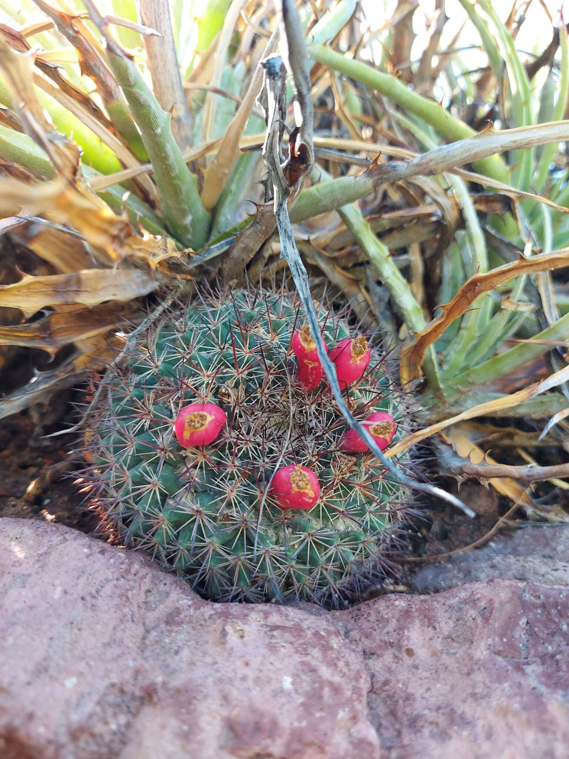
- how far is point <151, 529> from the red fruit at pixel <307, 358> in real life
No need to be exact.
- 7 cm
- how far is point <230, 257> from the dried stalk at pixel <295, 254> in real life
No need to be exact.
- 7 cm
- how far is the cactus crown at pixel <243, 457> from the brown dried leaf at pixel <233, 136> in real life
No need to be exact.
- 12 cm
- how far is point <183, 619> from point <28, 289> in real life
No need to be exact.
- 12 cm
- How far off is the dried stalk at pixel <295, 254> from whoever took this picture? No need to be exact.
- 23 cm
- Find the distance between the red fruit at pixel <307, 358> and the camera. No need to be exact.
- 24 cm
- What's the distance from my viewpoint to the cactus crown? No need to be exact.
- 24 cm
